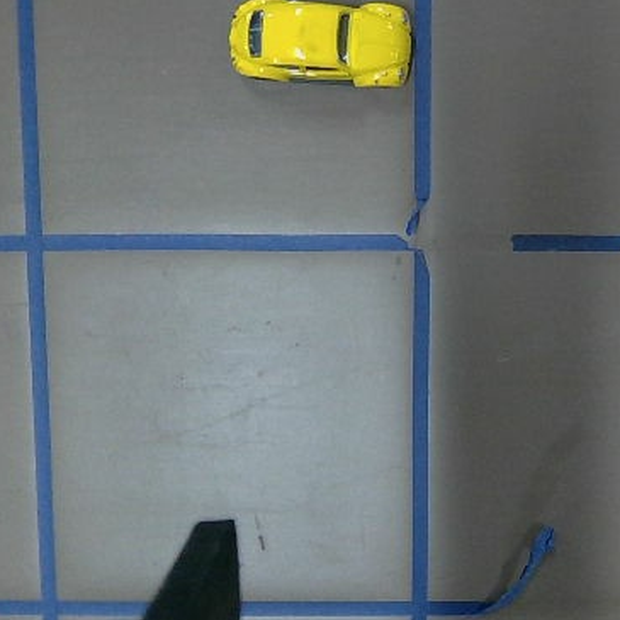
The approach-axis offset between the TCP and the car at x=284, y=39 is 29.7 centimeters.
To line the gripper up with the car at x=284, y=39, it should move 9.0 centimeters to the left and 14.1 centimeters up.
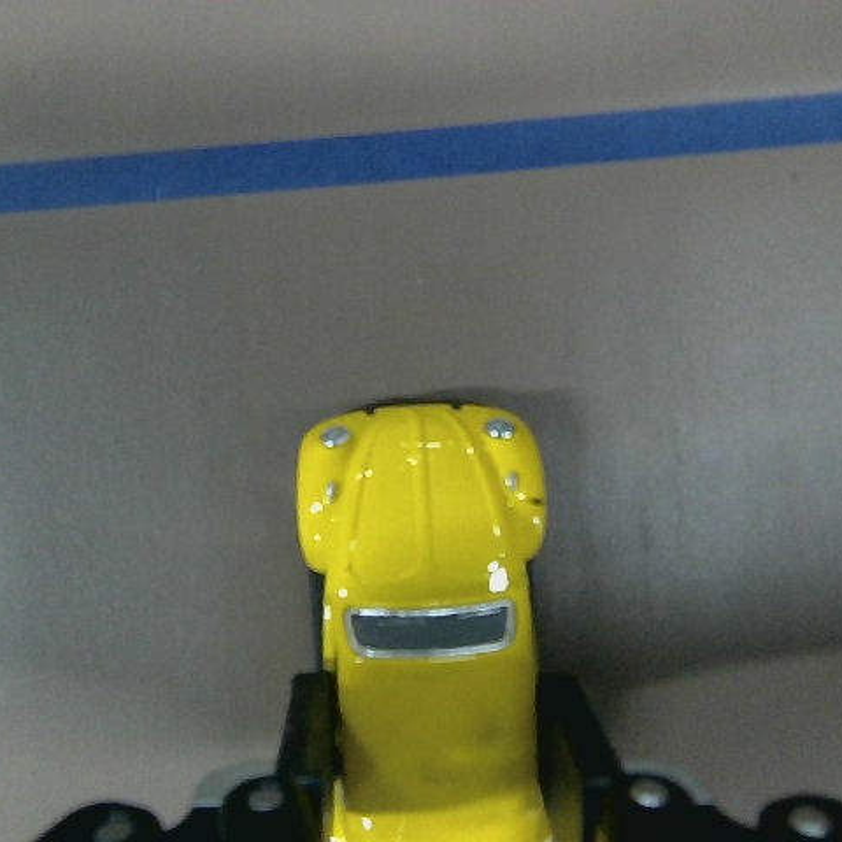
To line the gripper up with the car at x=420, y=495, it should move 0.5 centimeters to the left and 4.6 centimeters up.
